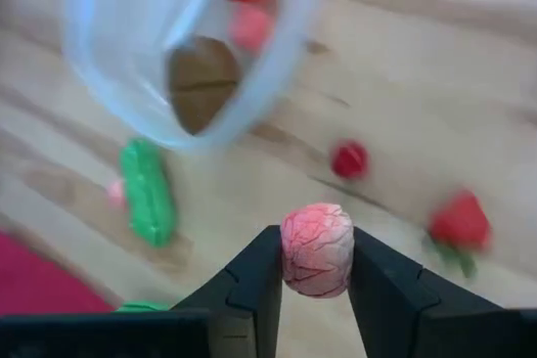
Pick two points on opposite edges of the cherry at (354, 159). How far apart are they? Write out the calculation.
Physical size ≈ 2.3 cm
Opposite edges: (331, 156), (368, 162)
Size in pixels = sqrt((368 - 331)^2 + (162 - 156)^2) = 37 px
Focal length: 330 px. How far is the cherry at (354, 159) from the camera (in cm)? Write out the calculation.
Depth = focal length * physical size / size in pixels = 330 * 2.3 / 37 = 20.5 cm
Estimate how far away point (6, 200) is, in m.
0.35
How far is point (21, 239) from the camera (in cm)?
34.6
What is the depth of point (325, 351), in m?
0.24
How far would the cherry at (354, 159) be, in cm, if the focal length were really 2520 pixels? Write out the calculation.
Depth = focal length * physical size / size in pixels = 2520 * 2.3 / 37 = 156.6 cm
